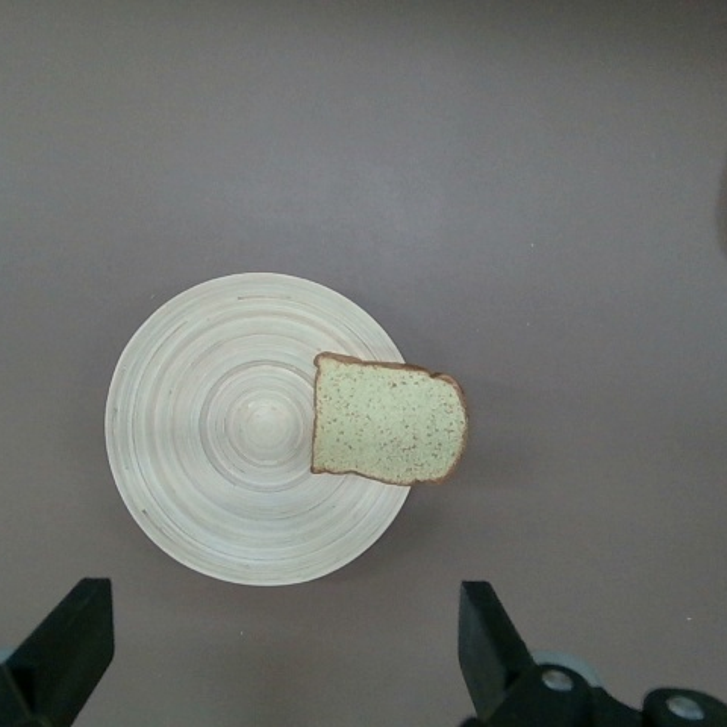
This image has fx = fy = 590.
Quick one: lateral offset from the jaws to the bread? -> right 6.7 centimetres
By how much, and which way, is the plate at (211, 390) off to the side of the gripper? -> left 10.3 centimetres
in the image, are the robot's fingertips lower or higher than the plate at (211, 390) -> lower
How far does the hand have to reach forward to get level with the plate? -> 41.3 centimetres
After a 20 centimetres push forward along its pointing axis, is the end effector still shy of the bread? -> yes
